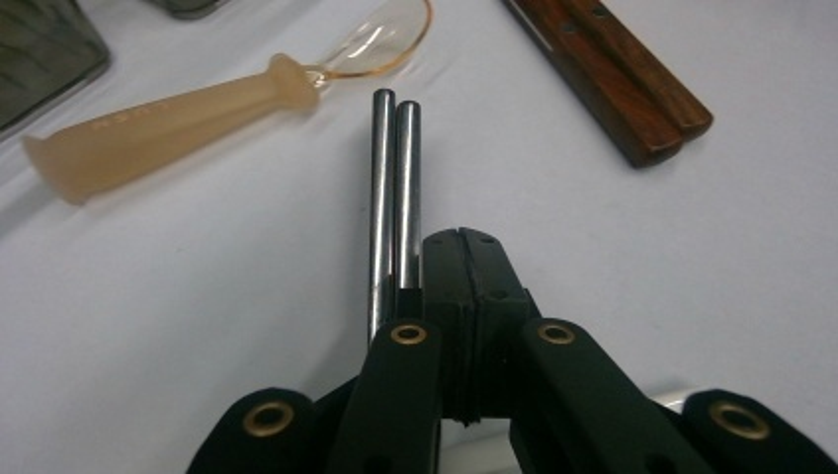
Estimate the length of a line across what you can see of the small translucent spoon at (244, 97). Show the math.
Physical size ≈ 13.9 cm
Edges: (43, 173), (428, 29)
Size in pixels = √((428 - 43)² + (173 - 29)²) = 411 px
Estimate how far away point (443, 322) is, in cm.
7.4
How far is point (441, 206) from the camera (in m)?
0.137
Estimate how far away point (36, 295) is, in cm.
11.5
